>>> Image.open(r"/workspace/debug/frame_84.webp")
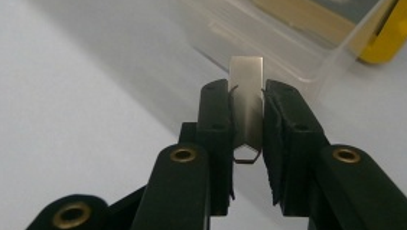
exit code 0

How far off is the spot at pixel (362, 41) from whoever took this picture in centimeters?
Roughly 19.6 cm.

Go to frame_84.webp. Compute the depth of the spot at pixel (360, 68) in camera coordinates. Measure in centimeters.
Roughly 25.2 cm.

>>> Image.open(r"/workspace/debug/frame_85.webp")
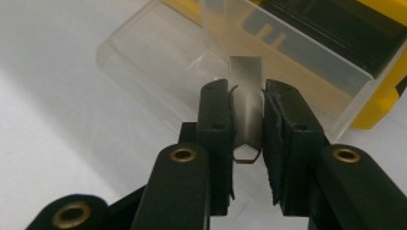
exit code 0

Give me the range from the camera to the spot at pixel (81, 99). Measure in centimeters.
Roughly 26.4 cm.

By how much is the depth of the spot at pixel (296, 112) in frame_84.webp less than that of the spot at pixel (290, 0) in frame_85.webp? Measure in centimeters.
17.1 cm.

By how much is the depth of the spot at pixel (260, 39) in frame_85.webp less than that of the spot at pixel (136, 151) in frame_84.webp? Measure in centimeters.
4.3 cm.

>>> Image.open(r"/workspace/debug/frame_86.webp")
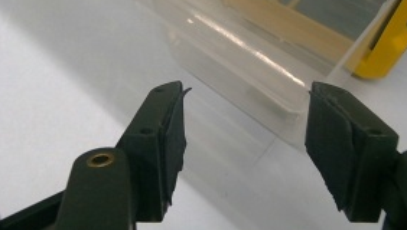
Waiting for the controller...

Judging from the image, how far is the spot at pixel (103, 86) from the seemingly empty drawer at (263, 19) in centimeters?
Roughly 14.3 cm.

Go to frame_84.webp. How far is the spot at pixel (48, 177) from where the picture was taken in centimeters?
Roughly 22.9 cm.

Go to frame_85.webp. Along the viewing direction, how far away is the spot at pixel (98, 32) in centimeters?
Roughly 29.3 cm.

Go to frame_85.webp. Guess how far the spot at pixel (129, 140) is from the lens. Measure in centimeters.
Roughly 24.6 cm.

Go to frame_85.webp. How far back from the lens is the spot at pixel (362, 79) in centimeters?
Roughly 14.8 cm.

